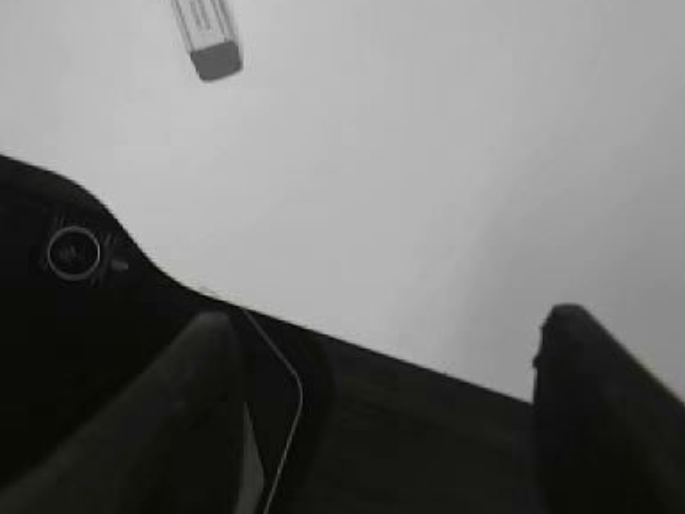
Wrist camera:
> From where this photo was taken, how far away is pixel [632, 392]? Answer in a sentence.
The camera sees pixel [632, 392] at a depth of 9.4 cm.
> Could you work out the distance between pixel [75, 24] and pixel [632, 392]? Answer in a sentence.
Going straight from pixel [75, 24] to pixel [632, 392] covers 25.5 cm.
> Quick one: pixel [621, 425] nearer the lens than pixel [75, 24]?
Yes
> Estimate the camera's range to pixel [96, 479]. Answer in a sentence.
From the viewpoint of this photo, pixel [96, 479] is 8.2 cm away.
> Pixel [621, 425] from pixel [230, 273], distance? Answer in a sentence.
The Euclidean distance from pixel [621, 425] to pixel [230, 273] measures 22.7 cm.
